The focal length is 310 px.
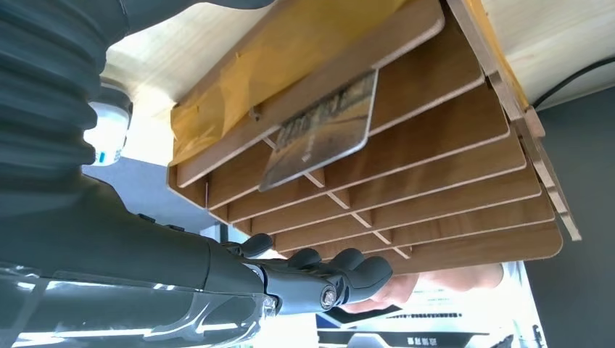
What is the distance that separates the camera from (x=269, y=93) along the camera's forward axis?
16.2 centimetres

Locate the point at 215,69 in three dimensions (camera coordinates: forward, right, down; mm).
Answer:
(210, -61, -73)

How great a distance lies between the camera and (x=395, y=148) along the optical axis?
16.3cm

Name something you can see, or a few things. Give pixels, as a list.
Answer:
- card [323, 127]

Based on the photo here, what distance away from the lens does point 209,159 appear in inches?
7.60

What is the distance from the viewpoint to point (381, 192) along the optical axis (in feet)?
0.617

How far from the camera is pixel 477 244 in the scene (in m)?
0.212

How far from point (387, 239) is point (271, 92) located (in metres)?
0.134

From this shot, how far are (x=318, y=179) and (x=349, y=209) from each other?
1.30 inches

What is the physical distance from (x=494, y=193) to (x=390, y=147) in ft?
0.203

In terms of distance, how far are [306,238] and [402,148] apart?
0.400 feet

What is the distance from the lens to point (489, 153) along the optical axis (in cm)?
15.2

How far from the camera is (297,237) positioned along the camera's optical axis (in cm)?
25.8

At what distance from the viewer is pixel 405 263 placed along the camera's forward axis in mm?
244

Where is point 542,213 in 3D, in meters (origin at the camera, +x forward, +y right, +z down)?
(0.170, 0.130, 0.020)
